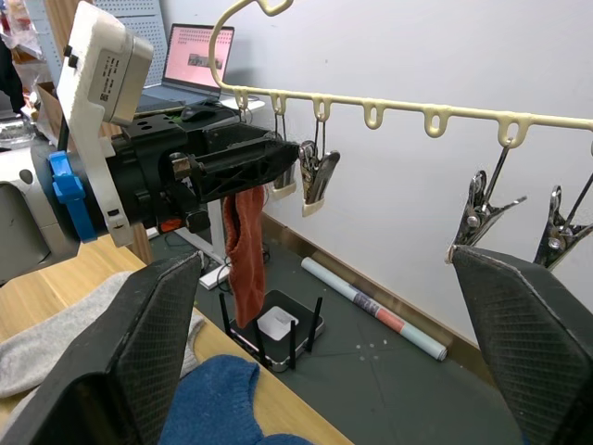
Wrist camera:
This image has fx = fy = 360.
Please tell me the depth of pixel (5,157) as seen from the camera. I need it in cm.

About 17.5 cm

Quick check: how far is pixel (303,416) from pixel (512,404), in cm?

About 27.0 cm

Find the distance between pixel (303,416) and the camera. I need it in cm.

About 31.0 cm

Pixel (512,276) is how far from the camera, in cm?

About 7.7 cm

Q: distance between pixel (512,276) and pixel (21,158), in cm?

About 21.1 cm

From this vantage point, how far off is pixel (512,404), in cm?

About 7.7 cm

For this image, determine the depth of pixel (21,158). I need it in cm.

About 17.5 cm

